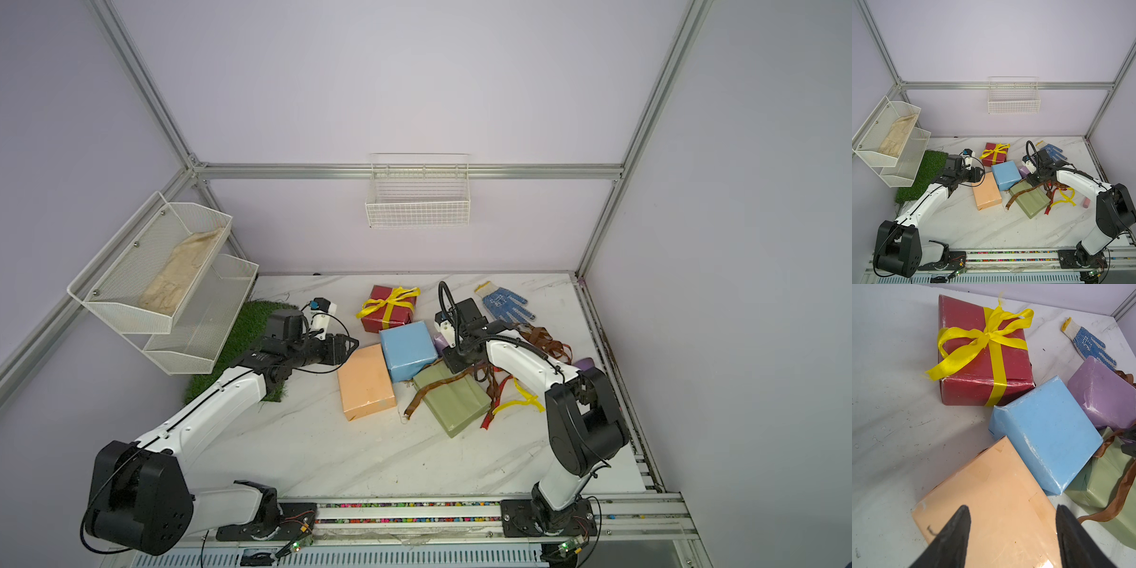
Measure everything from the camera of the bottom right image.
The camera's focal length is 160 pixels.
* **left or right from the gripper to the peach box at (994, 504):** left
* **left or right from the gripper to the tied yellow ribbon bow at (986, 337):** left
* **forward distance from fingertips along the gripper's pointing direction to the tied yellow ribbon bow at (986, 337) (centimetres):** 19.1
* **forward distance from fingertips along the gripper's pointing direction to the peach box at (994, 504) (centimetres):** 6.0
